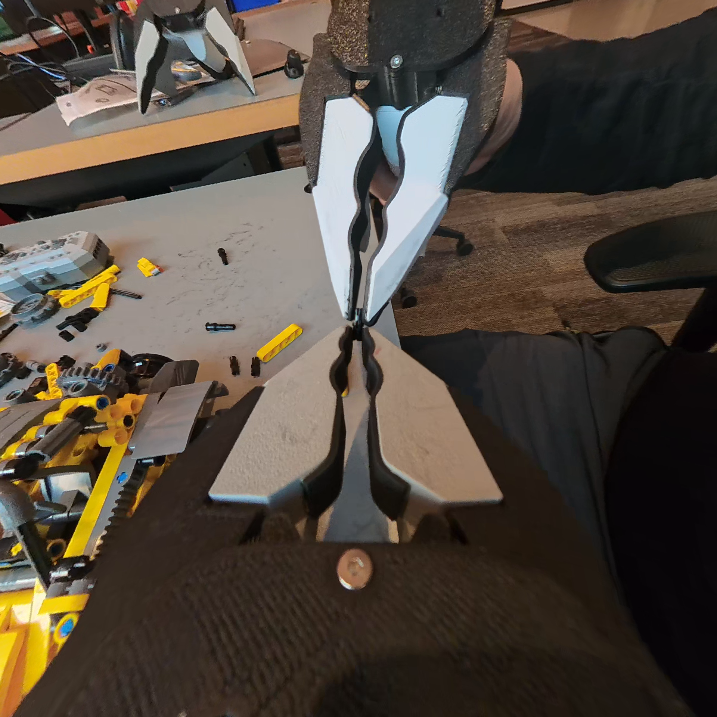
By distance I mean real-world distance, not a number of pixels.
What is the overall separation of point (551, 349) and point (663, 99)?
0.639 feet

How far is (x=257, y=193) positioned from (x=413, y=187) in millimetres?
355

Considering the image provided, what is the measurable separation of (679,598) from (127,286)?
48.8cm

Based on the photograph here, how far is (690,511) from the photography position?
15.8 cm

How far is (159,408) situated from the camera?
144 mm

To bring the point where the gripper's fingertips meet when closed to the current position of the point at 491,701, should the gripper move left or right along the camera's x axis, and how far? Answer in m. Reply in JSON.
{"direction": "right", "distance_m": 0.017}

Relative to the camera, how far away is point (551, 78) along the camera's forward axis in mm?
200

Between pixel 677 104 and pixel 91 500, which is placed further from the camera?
pixel 677 104

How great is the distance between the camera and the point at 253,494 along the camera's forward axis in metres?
0.065

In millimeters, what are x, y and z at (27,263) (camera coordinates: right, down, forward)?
(-339, -98, 309)

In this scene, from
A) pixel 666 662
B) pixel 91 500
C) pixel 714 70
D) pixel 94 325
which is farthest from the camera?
pixel 94 325

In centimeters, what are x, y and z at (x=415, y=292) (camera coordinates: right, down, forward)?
(23.4, -26.7, 122.6)

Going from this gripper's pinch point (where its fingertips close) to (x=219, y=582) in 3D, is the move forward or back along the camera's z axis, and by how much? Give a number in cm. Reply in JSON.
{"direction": "back", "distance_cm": 10.4}

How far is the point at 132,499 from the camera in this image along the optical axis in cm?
13.0

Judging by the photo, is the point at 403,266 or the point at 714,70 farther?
the point at 714,70

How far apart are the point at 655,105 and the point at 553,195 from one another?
5.263 ft

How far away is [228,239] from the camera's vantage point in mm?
347

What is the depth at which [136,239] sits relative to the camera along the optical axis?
382 millimetres

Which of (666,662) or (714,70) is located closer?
(666,662)

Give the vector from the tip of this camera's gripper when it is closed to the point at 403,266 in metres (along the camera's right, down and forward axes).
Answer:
(0.020, -0.027, -0.016)

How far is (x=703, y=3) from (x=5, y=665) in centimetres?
545.9

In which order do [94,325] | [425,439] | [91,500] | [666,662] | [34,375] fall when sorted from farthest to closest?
[94,325] → [34,375] → [666,662] → [91,500] → [425,439]

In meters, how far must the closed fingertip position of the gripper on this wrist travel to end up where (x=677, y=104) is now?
0.280

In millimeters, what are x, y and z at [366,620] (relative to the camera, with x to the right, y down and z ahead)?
(1, 38, 44)

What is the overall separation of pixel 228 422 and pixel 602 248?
0.386 meters

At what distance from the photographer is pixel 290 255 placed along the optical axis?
12.24 inches

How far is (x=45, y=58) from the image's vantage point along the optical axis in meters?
1.986
